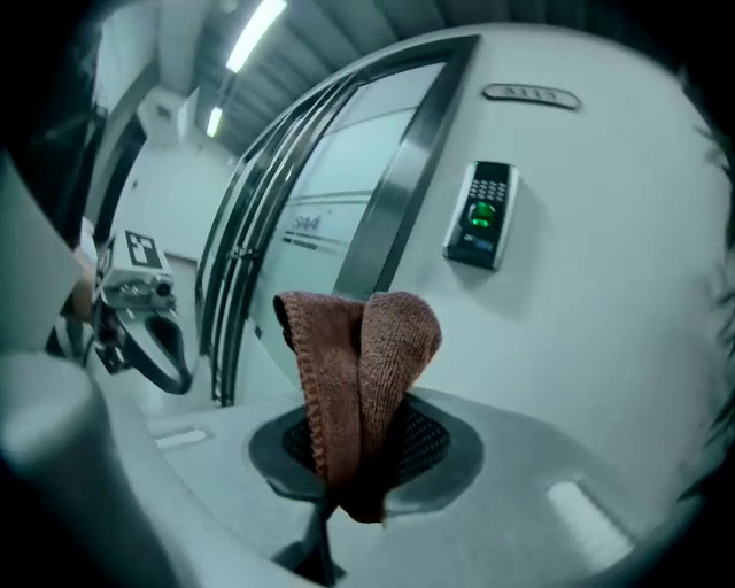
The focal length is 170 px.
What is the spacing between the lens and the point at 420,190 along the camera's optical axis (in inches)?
11.28

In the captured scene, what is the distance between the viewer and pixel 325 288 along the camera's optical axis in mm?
498

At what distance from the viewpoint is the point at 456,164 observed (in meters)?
0.275

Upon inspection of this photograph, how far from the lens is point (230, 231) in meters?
1.316

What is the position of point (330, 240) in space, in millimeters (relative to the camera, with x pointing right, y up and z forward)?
(-122, 165, 530)

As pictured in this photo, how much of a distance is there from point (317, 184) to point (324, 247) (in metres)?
0.353

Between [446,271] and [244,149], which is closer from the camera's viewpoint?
[446,271]

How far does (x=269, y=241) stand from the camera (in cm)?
84.0

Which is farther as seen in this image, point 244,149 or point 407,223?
point 244,149

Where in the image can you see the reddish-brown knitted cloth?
(357,369)

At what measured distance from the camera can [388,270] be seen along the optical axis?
29.8 centimetres

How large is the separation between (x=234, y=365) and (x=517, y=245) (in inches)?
57.24

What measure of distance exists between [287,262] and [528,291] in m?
0.743

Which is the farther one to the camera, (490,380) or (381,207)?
(381,207)

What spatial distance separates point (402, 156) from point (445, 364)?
40.7 cm

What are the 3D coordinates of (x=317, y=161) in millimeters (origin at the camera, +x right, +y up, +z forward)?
(-255, 655, 726)

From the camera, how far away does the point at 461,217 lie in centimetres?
22.8

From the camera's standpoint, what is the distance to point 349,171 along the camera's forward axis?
1.805 feet
